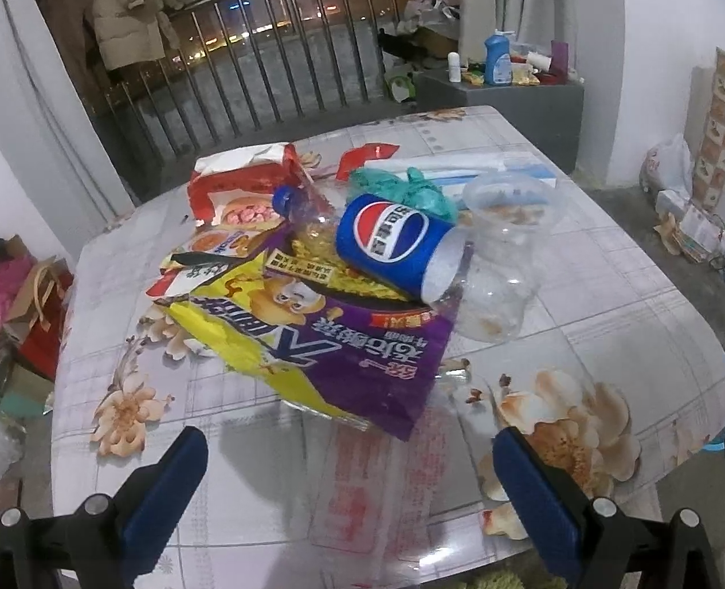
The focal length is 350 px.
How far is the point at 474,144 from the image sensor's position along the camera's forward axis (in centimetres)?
42.0

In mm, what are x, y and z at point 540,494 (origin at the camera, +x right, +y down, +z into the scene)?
(46, 49, 70)

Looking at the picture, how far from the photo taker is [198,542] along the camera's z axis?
0.511 feet

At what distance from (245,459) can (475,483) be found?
135mm

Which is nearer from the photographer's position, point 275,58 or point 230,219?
point 230,219

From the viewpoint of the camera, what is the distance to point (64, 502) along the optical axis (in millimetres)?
171

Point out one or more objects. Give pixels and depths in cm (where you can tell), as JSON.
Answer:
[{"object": "clear plastic cup", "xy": [497, 253]}, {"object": "bench", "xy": [604, 317], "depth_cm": 21.2}, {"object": "red wrapper", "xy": [238, 185], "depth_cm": 33.3}, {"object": "Pepsi bottle", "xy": [392, 237], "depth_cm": 23.4}, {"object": "purple-and-yellow snack bag", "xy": [335, 346]}]

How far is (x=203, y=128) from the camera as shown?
6.740 feet

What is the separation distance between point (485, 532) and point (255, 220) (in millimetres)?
337

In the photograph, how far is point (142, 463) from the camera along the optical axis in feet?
0.63

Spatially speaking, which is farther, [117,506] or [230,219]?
[230,219]

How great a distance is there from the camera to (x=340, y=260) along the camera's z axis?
0.27m

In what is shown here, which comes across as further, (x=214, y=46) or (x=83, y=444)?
(x=214, y=46)

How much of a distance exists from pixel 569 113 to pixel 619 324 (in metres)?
1.20

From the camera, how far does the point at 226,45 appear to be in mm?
1702

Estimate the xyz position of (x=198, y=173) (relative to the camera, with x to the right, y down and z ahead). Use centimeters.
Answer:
(-15.2, -11.9, 29.6)

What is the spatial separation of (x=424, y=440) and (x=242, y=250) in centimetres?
21.1

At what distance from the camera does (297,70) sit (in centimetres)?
194.3
